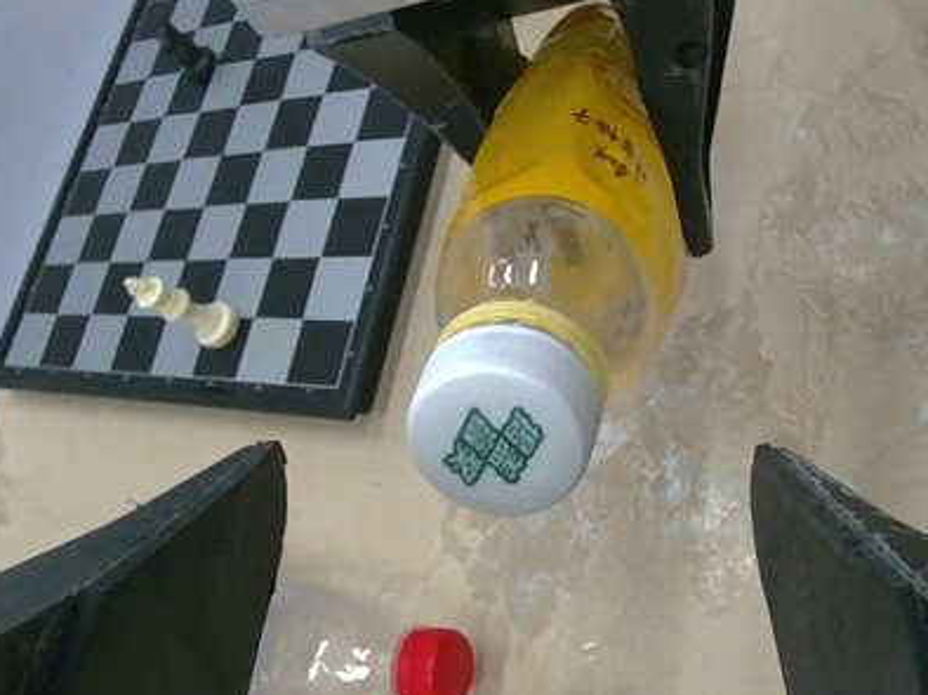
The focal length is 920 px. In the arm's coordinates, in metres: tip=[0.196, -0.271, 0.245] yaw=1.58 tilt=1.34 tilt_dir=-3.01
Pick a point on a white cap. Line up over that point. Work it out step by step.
White cap: pixel (507, 408)
Going straight down, the gripper lands at: (515, 472)
Offset right in the picture ≈ 0.004 m
Offset up in the picture ≈ 0.007 m
Picture right, in the arm's axes = (cos(yaw), sin(yaw)) = (cos(1.58), sin(1.58)) = (-0.009, 1.000)
Picture up, in the arm's axes = (-sin(yaw), cos(yaw)) = (-1.000, -0.009)
Move = offset right × picture right + offset up × picture up = 0.004 × (-0.009, 1.000) + 0.007 × (-1.000, -0.009) = (-0.007, 0.004) m
Target = tip + move = (0.196, -0.271) + (-0.007, 0.004) = (0.189, -0.267) m
Length of the move = √((-0.007)² + 0.004²) = 0.008 m
Lined up before the move (within 0.02 m)? 0.008 < 0.02, so yes
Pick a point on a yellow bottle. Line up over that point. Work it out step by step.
Yellow bottle: pixel (564, 255)
Going straight down, the gripper lands at: (515, 472)
Offset right in the picture ≈ 0.006 m
Offset up in the picture ≈ 0.042 m
Picture right, in the arm's axes = (cos(yaw), sin(yaw)) = (cos(1.58), sin(1.58)) = (-0.009, 1.000)
Picture up, in the arm's axes = (-sin(yaw), cos(yaw)) = (-1.000, -0.009)
Move = offset right × picture right + offset up × picture up = 0.006 × (-0.009, 1.000) + 0.042 × (-1.000, -0.009) = (-0.042, 0.006) m
Target = tip + move = (0.196, -0.271) + (-0.042, 0.006) = (0.154, -0.265) m
Length of the move = √((-0.042)² + 0.006²) = 0.042 m
Lined up before the move (within 0.02 m)? 0.042 ≥ 0.02, so no
